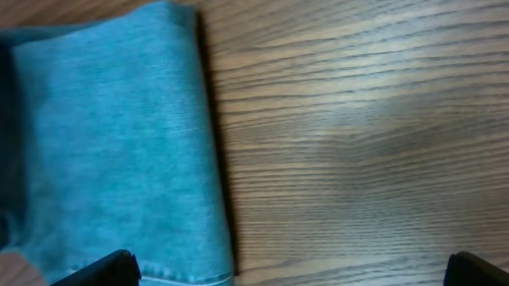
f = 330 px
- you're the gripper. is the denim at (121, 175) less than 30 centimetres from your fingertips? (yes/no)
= yes
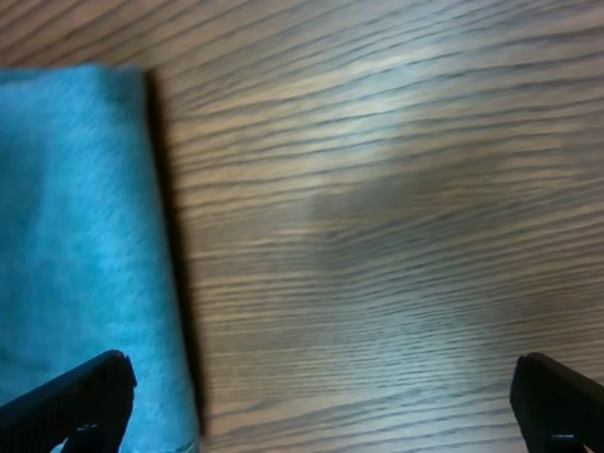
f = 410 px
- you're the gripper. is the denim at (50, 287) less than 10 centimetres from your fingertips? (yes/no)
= no
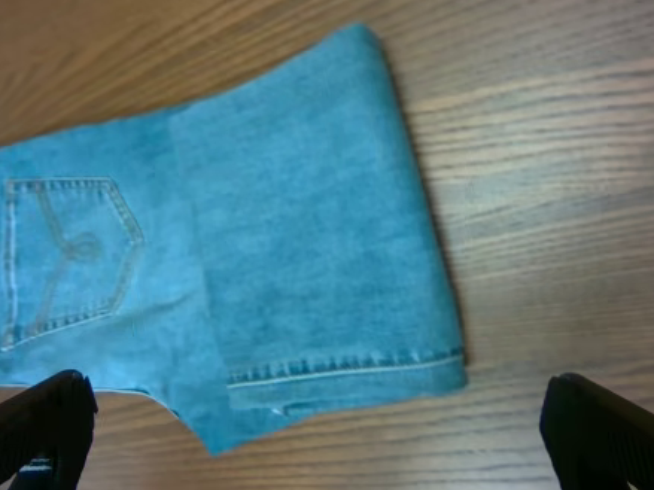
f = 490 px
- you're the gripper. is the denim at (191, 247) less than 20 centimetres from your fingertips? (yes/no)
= no
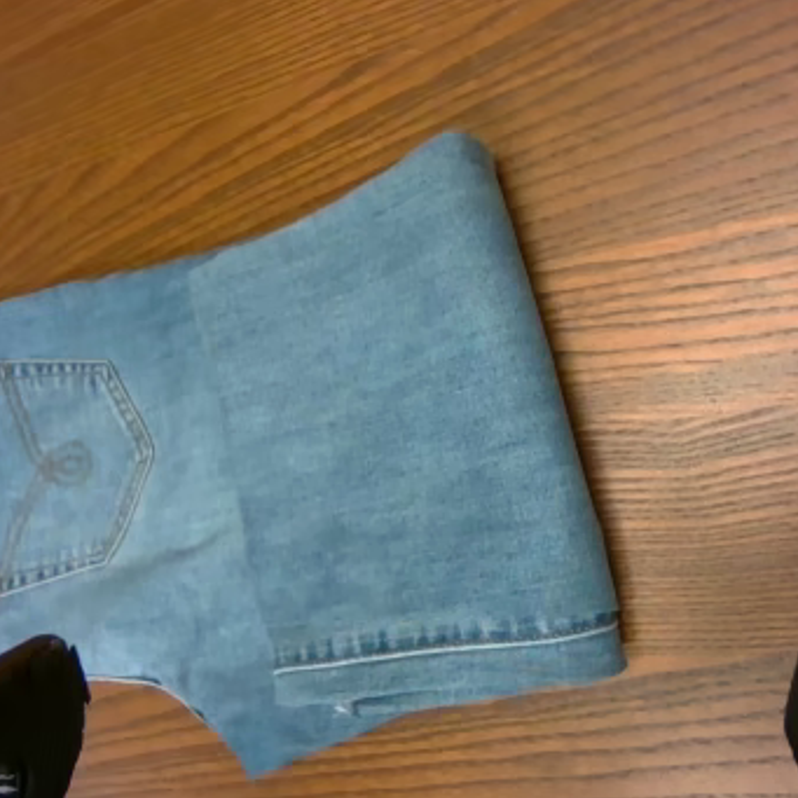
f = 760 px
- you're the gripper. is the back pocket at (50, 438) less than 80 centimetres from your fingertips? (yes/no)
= yes
